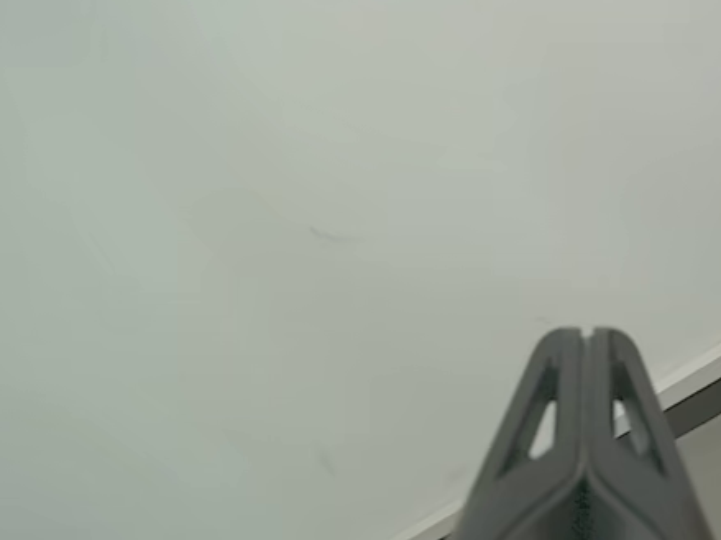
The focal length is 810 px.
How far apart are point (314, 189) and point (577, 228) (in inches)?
8.06

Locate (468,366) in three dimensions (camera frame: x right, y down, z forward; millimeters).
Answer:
(94, 88, 724)

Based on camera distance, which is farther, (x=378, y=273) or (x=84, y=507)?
(x=84, y=507)

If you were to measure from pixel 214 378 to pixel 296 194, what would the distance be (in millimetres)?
218

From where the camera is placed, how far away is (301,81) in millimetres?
600

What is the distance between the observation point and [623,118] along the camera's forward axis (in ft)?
1.846

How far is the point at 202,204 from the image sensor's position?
2.220 feet

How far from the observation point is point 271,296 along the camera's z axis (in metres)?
0.716

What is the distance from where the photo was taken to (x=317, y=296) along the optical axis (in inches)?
27.86

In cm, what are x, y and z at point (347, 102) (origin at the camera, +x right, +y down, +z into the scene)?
(-0.8, -12.0, 60.2)

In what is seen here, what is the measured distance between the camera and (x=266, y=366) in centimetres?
76.4

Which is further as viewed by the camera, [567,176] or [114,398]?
[114,398]

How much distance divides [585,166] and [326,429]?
369 mm

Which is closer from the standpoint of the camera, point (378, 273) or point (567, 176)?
point (567, 176)

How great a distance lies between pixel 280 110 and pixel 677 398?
16.39 inches

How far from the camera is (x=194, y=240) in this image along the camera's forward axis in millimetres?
697

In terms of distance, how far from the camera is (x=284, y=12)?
0.575m

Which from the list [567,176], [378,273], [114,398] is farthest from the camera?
[114,398]

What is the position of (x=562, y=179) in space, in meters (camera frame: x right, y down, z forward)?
(0.150, -0.070, 0.600)

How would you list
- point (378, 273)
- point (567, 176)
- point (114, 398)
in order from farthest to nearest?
point (114, 398), point (378, 273), point (567, 176)

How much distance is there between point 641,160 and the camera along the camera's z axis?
1.894 feet

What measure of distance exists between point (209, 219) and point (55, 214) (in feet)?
0.391

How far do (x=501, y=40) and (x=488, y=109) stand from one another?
5.2 centimetres
